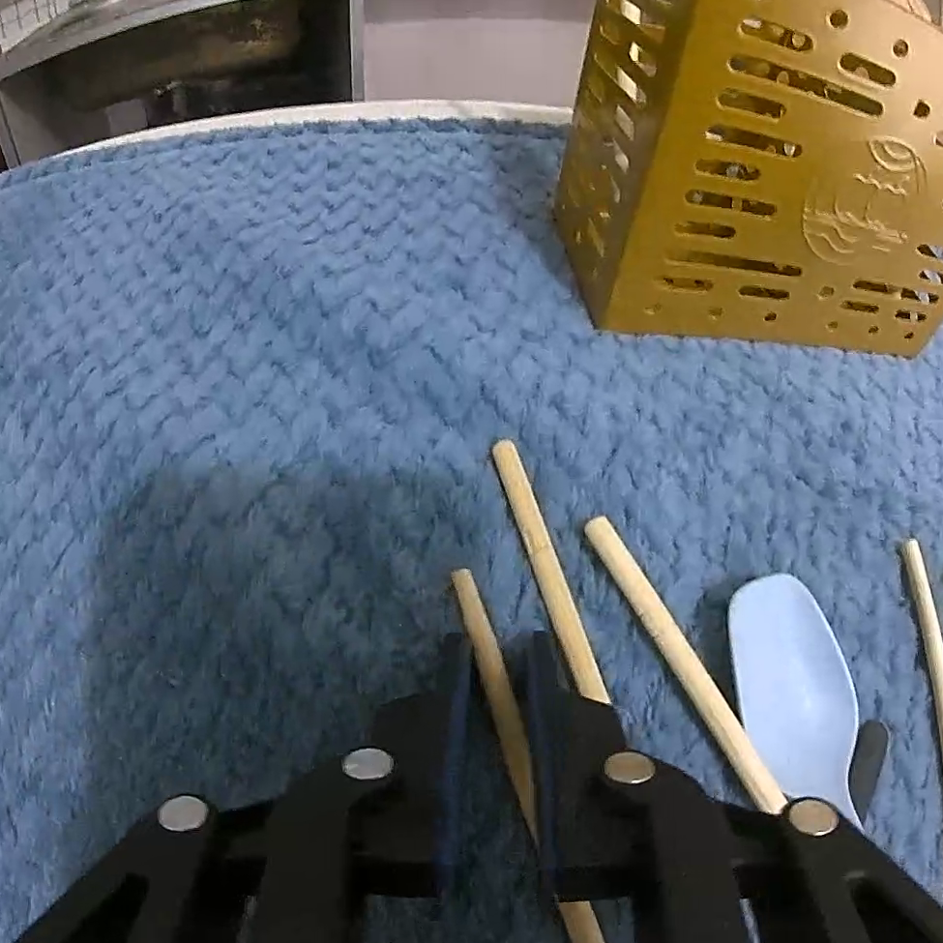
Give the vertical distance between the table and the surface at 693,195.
53 millimetres
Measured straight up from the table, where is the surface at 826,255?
40 millimetres
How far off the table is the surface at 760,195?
57 millimetres
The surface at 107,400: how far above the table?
0 millimetres
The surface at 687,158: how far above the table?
64 millimetres
